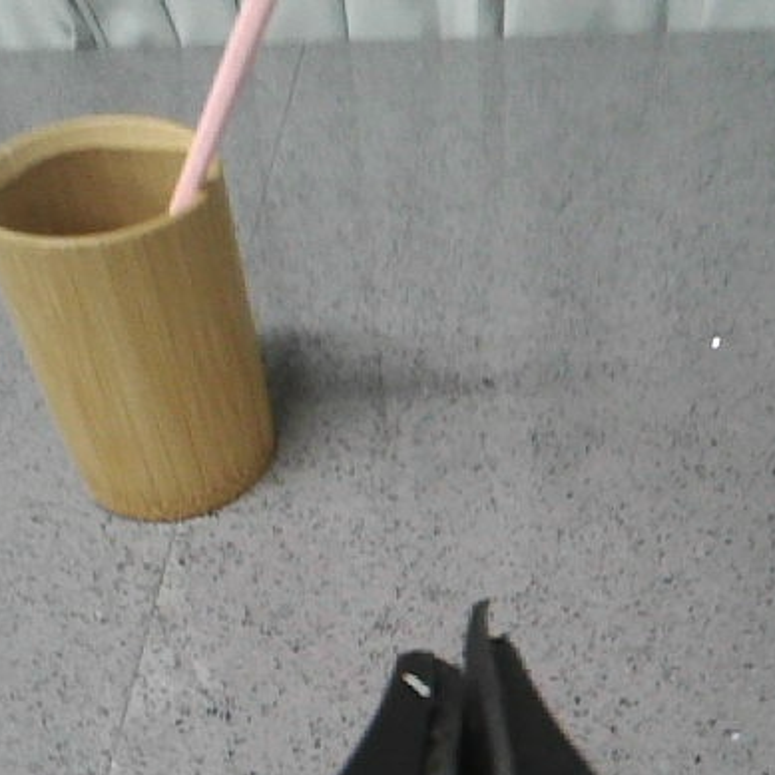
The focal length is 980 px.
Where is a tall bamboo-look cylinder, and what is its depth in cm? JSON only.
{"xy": [126, 317], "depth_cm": 31.2}
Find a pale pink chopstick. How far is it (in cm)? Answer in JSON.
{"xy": [226, 102], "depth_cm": 28.6}
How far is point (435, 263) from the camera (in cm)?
50.0
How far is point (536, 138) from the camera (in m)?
0.586
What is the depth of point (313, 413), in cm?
42.7
